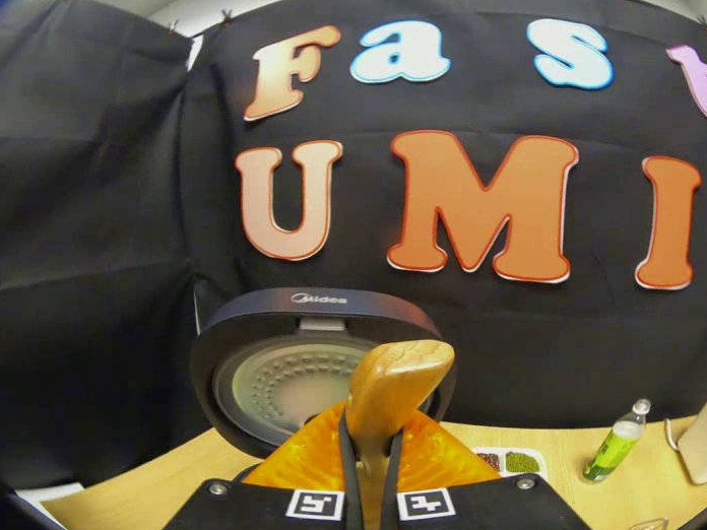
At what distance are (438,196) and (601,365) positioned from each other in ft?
1.800

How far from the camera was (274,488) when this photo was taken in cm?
6.7

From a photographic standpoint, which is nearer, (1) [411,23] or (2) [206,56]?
(1) [411,23]

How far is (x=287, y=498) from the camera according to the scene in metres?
0.063

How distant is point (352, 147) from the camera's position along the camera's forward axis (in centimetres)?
66.2

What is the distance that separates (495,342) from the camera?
603 mm

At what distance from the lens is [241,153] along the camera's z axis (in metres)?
0.803

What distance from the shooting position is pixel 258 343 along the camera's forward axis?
213 mm

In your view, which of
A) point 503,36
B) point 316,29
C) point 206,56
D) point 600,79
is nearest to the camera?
point 600,79

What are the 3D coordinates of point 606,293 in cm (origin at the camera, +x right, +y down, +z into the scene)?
(50.6, 7.0, 50.4)

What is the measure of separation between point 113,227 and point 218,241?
339 millimetres

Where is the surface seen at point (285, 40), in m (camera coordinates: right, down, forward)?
(-0.206, -0.745, 0.721)

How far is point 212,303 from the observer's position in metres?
0.986

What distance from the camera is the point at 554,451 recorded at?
46.3cm

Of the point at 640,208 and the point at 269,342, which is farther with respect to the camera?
the point at 640,208

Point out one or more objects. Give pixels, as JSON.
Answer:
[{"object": "wooden table", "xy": [161, 504]}]

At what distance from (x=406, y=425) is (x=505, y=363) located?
0.593m

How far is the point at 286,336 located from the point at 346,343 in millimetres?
42
